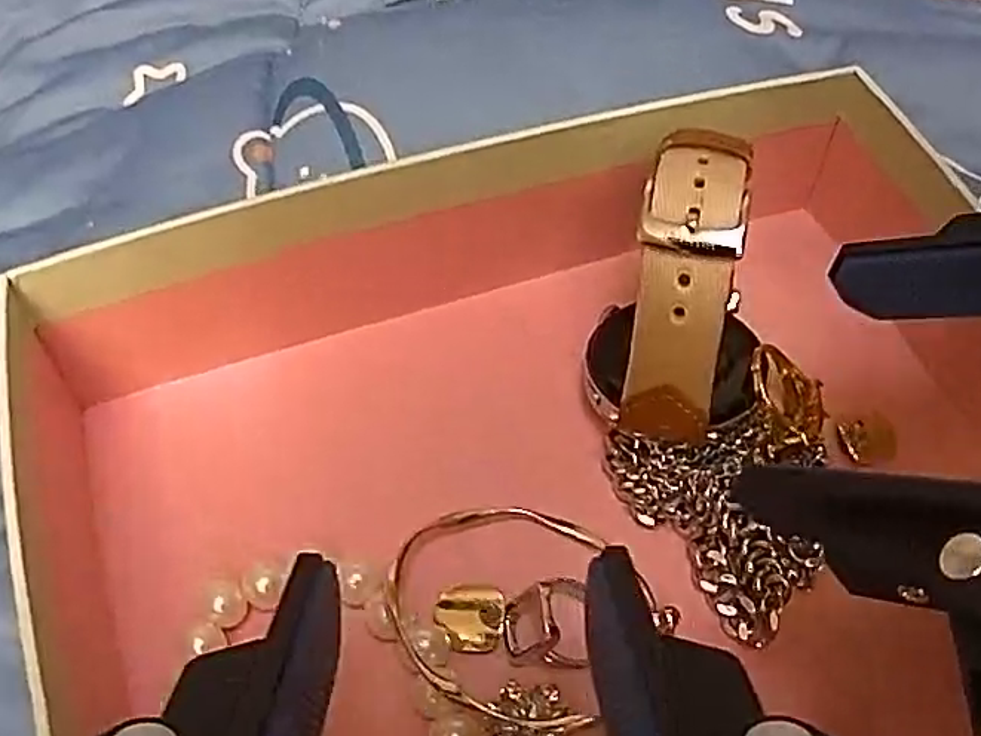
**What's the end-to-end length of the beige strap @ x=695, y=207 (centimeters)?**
6.0

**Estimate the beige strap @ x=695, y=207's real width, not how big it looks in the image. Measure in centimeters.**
1.7

